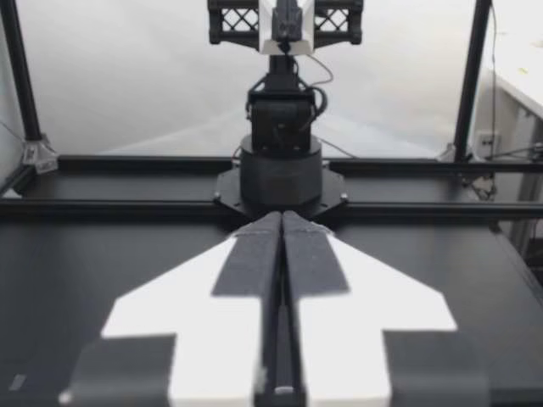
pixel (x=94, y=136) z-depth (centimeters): 106.2
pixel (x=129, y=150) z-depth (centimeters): 108.6
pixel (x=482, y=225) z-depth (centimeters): 76.9
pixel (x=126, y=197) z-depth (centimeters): 85.8
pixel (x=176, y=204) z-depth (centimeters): 79.4
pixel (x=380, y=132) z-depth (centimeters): 107.2
